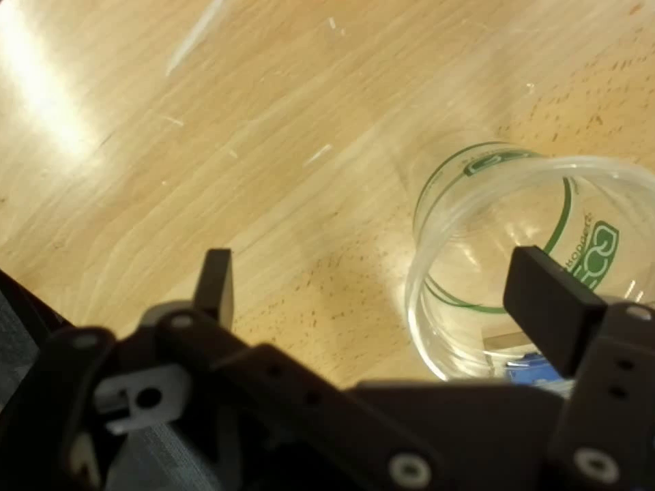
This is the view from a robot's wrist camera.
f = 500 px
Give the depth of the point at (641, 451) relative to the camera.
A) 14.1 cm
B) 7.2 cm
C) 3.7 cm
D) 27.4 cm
B
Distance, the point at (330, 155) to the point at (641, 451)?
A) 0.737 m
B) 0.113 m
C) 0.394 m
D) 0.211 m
D
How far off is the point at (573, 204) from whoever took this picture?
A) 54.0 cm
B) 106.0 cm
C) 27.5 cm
C
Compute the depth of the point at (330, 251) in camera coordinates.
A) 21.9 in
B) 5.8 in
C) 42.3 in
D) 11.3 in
D
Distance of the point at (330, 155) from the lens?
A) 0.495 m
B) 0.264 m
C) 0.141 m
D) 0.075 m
B
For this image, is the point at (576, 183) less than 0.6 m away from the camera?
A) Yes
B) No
A
